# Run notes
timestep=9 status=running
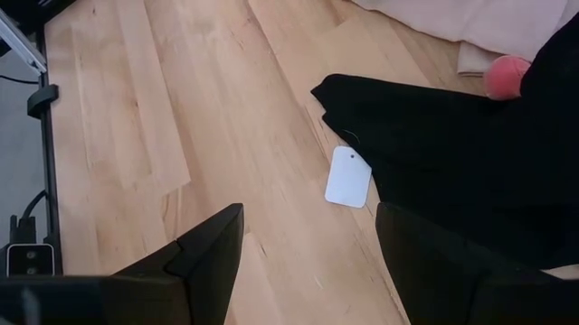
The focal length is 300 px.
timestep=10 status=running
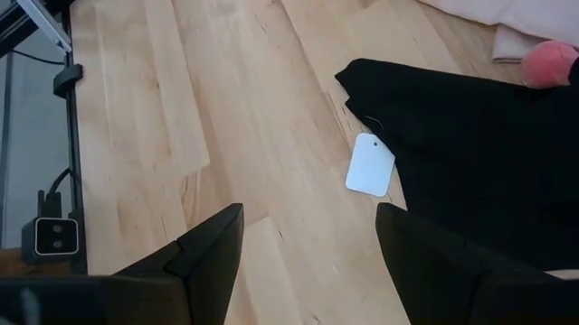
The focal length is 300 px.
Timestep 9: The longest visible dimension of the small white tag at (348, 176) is 5.0 cm.
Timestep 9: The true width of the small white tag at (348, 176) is 3.6 cm.
